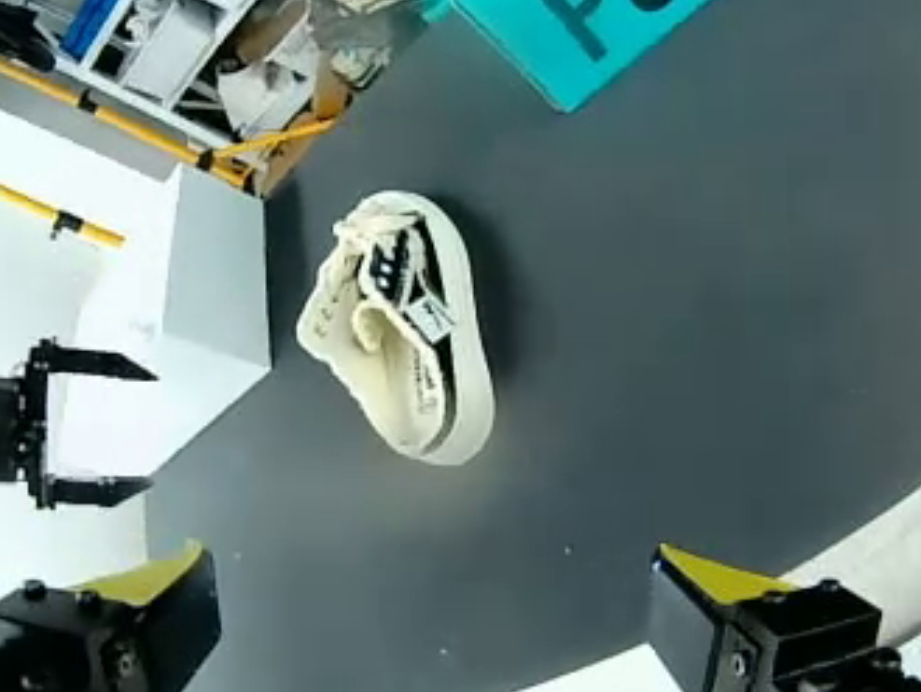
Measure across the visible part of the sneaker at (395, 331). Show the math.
True span ≈ 13.2 cm
Edge pixels: (305, 348), (476, 317)
Span in pixels = √((476 - 305)² + (348 - 317)²) = 174 px
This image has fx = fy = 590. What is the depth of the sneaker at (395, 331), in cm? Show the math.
Depth = focal length × true span / span in pixels = 590 × 13.2 / 174 = 44.8 cm
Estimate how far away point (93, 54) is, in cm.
186.4
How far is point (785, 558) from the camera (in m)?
0.27
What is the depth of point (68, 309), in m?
1.75
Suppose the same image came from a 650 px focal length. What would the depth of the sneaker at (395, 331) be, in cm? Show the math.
Depth = focal length × true span / span in pixels = 650 × 13.2 / 174 = 49.3 cm
